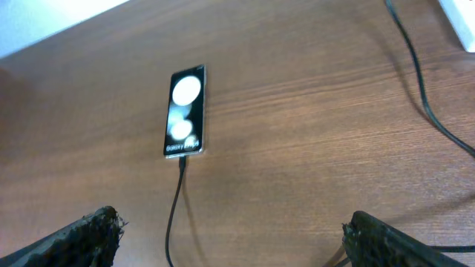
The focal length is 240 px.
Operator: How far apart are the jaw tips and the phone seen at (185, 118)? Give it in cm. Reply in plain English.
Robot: The distance from the fingertips to the phone seen at (185, 118) is 32.6 cm.
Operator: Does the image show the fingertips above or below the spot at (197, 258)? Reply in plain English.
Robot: The fingertips appear above the spot at (197, 258) in the image.
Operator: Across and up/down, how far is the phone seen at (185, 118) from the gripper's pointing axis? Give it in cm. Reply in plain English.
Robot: The in-plane displacement from the gripper axis to the phone seen at (185, 118) amounts to 8.5 cm to the left and 7.5 cm down.
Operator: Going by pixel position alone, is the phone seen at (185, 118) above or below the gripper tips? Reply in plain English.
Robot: In the camera image, the phone seen at (185, 118) is above the gripper tips.
